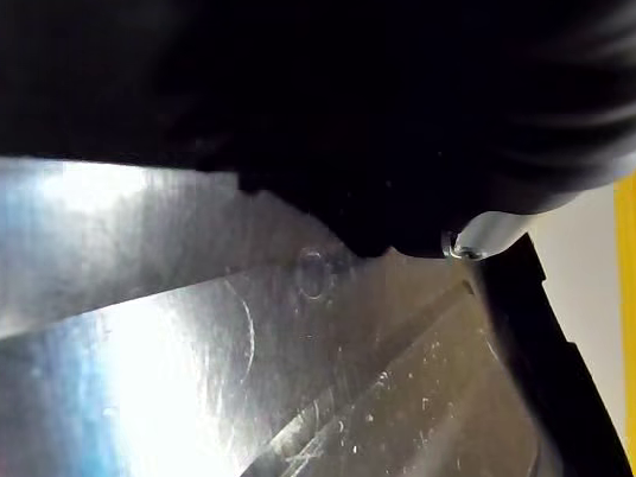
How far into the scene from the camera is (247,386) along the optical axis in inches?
2.87

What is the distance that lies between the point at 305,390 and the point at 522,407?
139mm

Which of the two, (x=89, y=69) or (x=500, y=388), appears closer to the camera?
(x=89, y=69)

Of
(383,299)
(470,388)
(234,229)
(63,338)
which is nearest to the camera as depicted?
(63,338)

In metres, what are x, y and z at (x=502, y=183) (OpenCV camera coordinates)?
(0.035, -0.010, 0.069)

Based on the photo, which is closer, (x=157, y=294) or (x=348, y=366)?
(x=157, y=294)

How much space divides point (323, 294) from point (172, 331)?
3.9cm

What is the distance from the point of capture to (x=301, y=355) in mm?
84

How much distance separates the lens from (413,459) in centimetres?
10.6

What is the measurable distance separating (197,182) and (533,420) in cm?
19.5

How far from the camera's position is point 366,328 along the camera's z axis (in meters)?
0.102

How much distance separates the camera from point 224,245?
0.074m

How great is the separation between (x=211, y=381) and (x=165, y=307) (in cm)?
1.7

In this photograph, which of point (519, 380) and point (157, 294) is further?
point (519, 380)

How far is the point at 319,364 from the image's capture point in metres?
0.087

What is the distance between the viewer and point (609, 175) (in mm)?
62

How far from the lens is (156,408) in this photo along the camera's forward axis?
60mm

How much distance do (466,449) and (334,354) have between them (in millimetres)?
79

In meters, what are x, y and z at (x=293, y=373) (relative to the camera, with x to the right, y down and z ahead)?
(-0.006, 0.031, 0.081)

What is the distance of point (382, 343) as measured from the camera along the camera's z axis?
0.106 metres

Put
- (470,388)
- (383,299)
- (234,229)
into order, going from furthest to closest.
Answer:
1. (470,388)
2. (383,299)
3. (234,229)

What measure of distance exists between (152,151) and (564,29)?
6.4cm

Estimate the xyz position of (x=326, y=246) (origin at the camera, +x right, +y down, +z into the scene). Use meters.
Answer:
(0.002, 0.002, 0.095)
